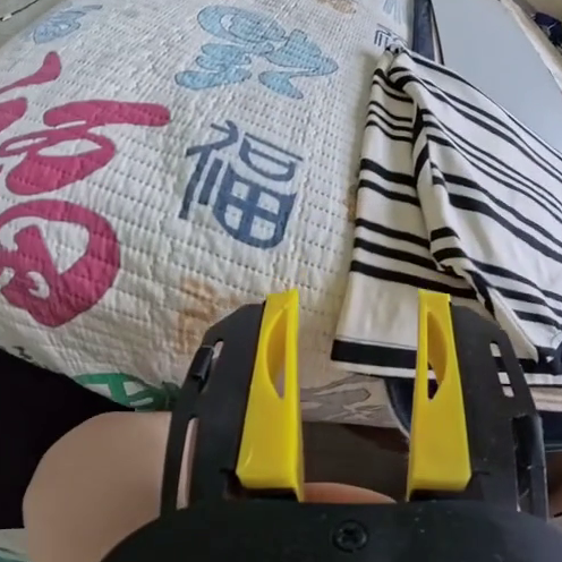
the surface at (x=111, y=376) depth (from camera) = 27.7 centimetres
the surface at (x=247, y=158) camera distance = 25.1 centimetres
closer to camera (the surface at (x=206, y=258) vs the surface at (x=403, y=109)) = The surface at (x=206, y=258)
